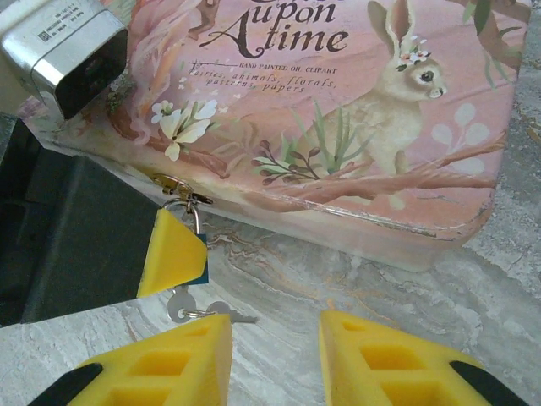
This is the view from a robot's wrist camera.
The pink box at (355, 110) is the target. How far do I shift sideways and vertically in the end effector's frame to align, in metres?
0.031 metres right; 0.051 metres up

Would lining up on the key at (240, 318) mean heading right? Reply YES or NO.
NO

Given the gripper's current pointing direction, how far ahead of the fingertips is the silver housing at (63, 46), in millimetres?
68 millimetres

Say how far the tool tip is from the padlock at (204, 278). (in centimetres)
7.5 centimetres

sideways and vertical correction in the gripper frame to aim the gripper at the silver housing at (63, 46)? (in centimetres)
7.9 centimetres left; 7.3 centimetres up

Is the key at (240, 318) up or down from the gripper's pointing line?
down

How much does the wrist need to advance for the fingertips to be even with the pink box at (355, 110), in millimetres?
58 millimetres

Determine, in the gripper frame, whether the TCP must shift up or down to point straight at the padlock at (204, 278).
down

